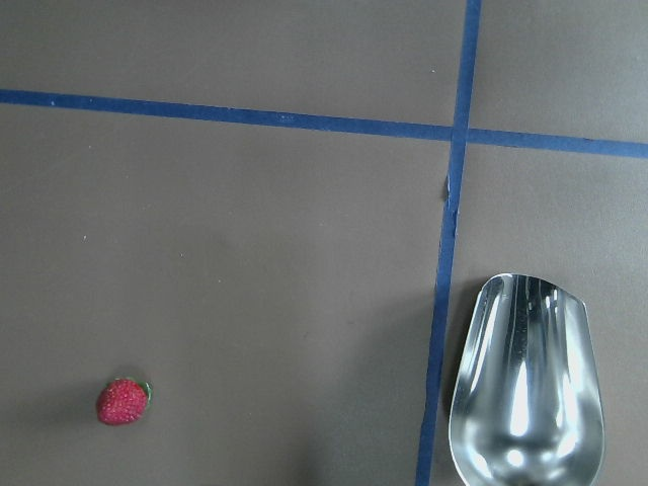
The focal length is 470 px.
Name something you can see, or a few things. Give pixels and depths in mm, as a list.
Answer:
- metal scoop (527, 389): 310 mm

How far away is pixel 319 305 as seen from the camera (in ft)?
1.09

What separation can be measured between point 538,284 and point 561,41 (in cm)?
16.6

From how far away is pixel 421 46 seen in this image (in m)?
0.32

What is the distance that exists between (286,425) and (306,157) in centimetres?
19.2

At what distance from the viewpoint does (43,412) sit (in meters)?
0.34

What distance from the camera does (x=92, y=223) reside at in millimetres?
334

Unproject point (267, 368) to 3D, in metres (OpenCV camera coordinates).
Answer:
(-0.041, 0.090, 0.334)

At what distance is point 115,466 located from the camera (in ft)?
1.12

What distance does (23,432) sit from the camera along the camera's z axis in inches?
13.45

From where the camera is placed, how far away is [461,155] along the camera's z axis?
12.73 inches

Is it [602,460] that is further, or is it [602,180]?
[602,180]

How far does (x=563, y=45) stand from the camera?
318mm

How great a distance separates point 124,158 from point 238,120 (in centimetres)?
8.6

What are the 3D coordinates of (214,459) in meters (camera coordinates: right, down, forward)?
(-0.080, 0.157, 0.338)

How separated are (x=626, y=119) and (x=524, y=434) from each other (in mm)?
224
